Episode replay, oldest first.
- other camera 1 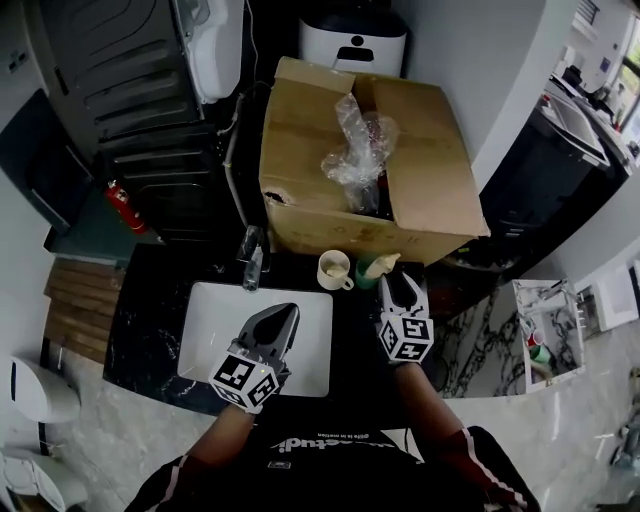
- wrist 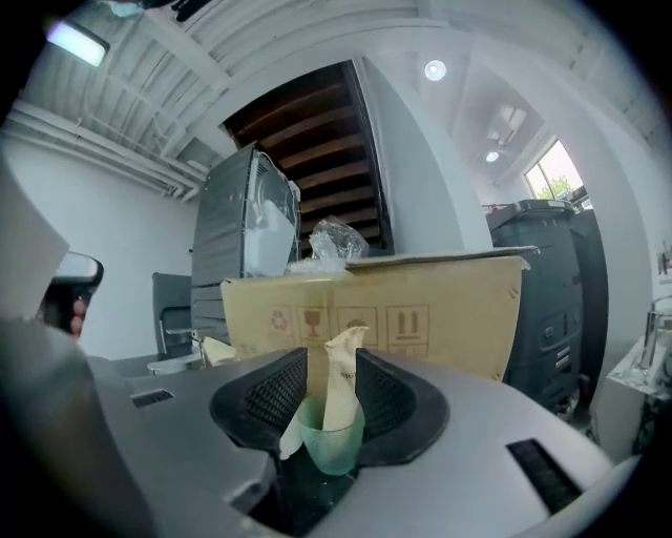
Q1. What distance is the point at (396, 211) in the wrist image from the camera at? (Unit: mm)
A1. 1420 millimeters.

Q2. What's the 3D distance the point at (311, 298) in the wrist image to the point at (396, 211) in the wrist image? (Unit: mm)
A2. 1482 millimeters.

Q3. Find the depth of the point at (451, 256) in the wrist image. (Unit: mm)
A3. 150 millimeters.

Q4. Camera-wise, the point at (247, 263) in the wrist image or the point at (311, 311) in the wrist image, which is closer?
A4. The point at (311, 311) in the wrist image.

